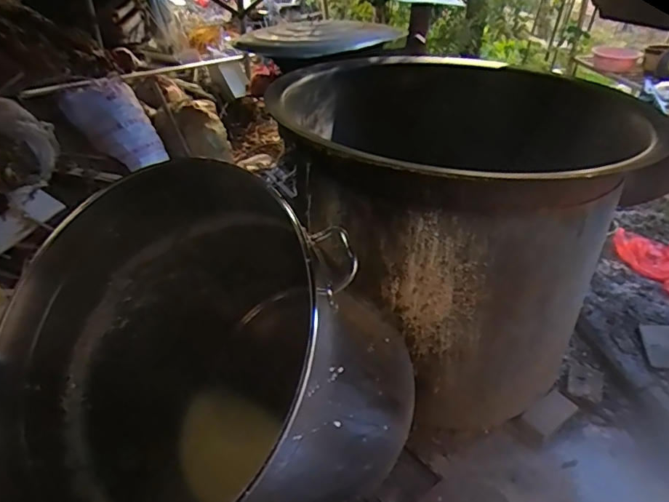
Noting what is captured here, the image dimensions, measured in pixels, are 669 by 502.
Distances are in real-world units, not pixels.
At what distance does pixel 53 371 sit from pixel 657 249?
2415 mm

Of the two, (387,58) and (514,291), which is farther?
(387,58)

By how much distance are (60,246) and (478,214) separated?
3.066ft

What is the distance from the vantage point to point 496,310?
1.377 m

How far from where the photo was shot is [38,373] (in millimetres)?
1064

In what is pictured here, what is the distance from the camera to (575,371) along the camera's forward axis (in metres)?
1.840

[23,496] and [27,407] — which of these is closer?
[23,496]

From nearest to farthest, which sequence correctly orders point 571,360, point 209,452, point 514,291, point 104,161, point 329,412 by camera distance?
point 329,412
point 209,452
point 514,291
point 571,360
point 104,161

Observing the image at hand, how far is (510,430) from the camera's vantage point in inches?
65.39

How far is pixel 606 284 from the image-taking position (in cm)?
215.9

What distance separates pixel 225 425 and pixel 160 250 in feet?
1.510

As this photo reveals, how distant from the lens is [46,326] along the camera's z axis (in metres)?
1.078

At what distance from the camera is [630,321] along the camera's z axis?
1.958 m

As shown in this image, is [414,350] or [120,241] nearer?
[120,241]

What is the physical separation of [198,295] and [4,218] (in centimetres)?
146.4

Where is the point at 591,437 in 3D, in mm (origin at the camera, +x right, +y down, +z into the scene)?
(851, 617, 1669)

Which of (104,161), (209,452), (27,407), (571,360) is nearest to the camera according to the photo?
(27,407)

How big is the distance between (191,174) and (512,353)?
1.038 meters

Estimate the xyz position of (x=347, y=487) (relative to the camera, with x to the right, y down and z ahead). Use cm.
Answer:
(3.0, 55.4, 118.4)

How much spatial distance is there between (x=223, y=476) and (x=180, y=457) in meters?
0.109

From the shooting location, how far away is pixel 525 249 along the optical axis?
4.209 feet

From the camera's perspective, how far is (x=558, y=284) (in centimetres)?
139.0

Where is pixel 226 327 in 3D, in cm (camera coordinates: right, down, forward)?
(-33.0, 23.2, 154.7)
